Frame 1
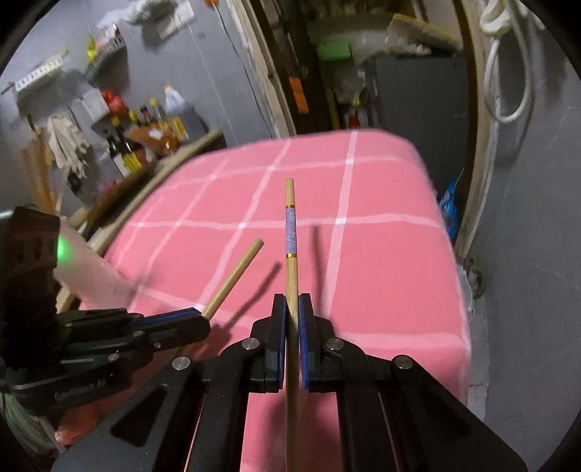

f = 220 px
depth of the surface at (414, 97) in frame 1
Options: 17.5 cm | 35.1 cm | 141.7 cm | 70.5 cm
70.5 cm
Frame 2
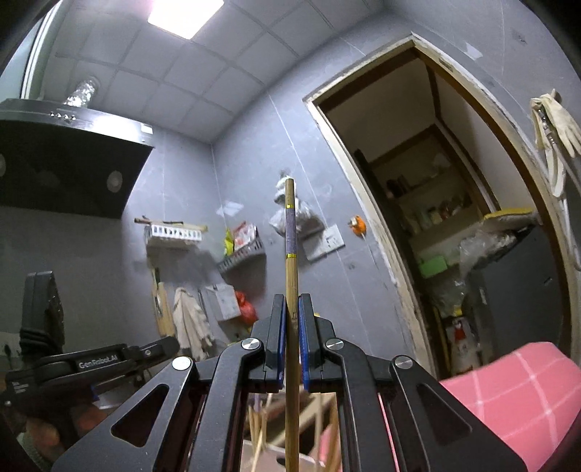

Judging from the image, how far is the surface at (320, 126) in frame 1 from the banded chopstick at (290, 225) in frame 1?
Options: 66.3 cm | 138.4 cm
138.4 cm
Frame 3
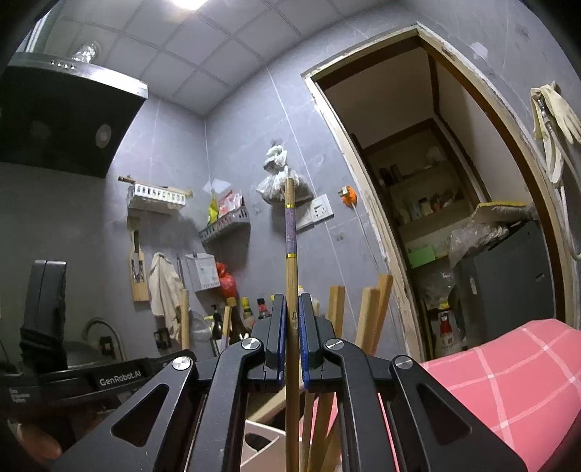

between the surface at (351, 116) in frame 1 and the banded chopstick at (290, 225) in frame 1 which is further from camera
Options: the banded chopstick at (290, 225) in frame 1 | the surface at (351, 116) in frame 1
the surface at (351, 116) in frame 1
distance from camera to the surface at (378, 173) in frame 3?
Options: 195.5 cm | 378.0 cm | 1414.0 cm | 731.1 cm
195.5 cm
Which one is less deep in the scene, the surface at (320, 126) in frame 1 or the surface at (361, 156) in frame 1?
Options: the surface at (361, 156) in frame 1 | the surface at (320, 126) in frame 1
the surface at (361, 156) in frame 1
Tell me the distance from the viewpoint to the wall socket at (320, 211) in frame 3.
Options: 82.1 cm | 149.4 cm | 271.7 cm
82.1 cm
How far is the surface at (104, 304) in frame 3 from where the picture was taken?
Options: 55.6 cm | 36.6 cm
55.6 cm
